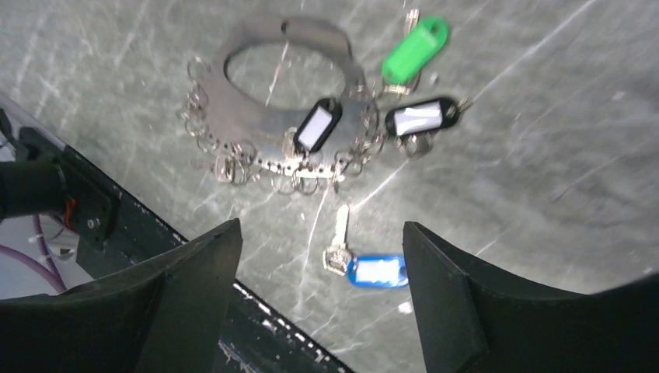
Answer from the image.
Give me the width of the green tag at <424, 42>, please.
a: 22 mm b: 42 mm
=> a: 22 mm
Which sits in front relative to the camera, the key at <337, 256> or the green tag at <424, 42>?
a: the key b: the green tag
=> b: the green tag
Kindly provide the distance between the key at <337, 256> and the green tag at <424, 42>.
a: 163 mm b: 17 mm c: 36 mm d: 77 mm
=> a: 163 mm
What distance is the blue tag at <376, 271> from the camera at?
a: 246 mm b: 370 mm
=> a: 246 mm
